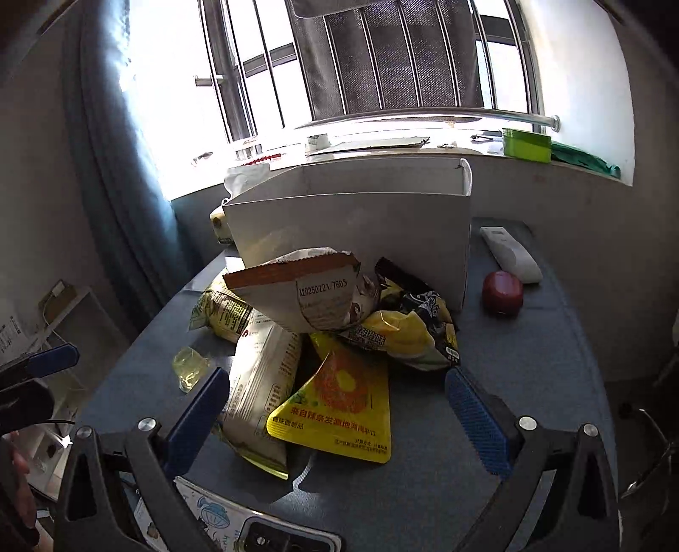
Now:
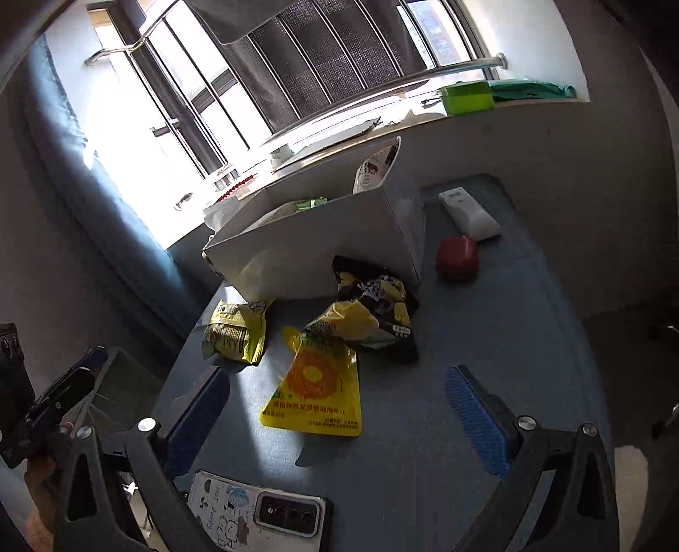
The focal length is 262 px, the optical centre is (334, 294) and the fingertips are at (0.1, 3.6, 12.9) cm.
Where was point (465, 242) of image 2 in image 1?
[514, 280]
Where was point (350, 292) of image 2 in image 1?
[397, 302]
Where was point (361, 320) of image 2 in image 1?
[417, 336]
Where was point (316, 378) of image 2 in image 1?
[349, 388]
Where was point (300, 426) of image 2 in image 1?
[324, 443]
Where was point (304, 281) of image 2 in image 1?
[331, 274]
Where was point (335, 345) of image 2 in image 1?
[371, 356]
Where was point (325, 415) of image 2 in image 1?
[354, 434]
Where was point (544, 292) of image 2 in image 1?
[577, 345]
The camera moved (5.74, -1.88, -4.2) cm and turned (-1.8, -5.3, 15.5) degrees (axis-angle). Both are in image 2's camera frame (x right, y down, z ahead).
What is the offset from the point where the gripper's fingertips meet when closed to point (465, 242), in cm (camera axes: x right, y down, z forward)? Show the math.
Same point in image 1: (514, 280)
Lens distortion: too large to triangulate
Depth by eye ≈ 24.8 cm
Right of the camera ≈ 13.9 cm
Down from the camera ≈ -5.5 cm
From the fingertips = (right, down, depth) - fingertips = (13.9, -5.5, 24.8) - (0.1, 3.6, 12.9) = (13.8, -9.1, 11.9) cm
Between the fingers? no
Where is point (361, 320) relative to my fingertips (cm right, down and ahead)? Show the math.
Same point in image 1: (417, 336)
Lens distortion: small
Without the rotation = (417, 336) rotated by (1.8, 5.3, -15.5) degrees = (451, 301)
Disparity in x = 451 - 361 = 90 px
Pixels from centre = 451 - 334 = 117 px
Depth = (focal length · move right - pixels from centre · move ahead) / disparity = (262 · 5.74 - 117 · (-4.2)) / 90 = (1503.88 - (-491.4)) / 90 = 1995.28 / 90 = 22.2 cm
Right of the camera = (x - centre x) · depth / focal length = (361 - 334) · 22.2 / 262 = 2.3 cm
Down from the camera = (y - centre y) · depth / focal length = (320 - 294) · 22.2 / 262 = 2.2 cm
From the fingertips = (right, down, depth) - fingertips = (2.3, 2.2, 22.2) - (0.1, 3.6, 12.9) = (2.2, -1.4, 9.3) cm
Between the fingers? no
